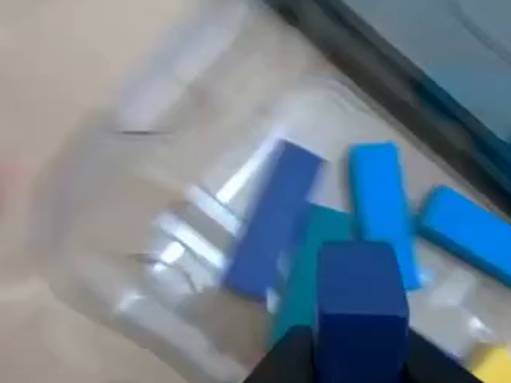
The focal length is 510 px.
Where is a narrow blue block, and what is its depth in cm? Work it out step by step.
Location: (458, 224)
Edge pixels: (475, 265), (502, 220)
Apparent span = √((502 - 475)² + (265 - 220)²) = 52 px
Physical span ≈ 2.7 cm
Distance = focal length × physical span / apparent span = 510 × 2.7 / 52 = 26.5 cm
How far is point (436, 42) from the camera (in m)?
0.266
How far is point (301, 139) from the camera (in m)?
0.264
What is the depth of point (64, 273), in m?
0.241
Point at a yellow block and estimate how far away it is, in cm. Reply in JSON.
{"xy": [493, 365], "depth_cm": 25.0}
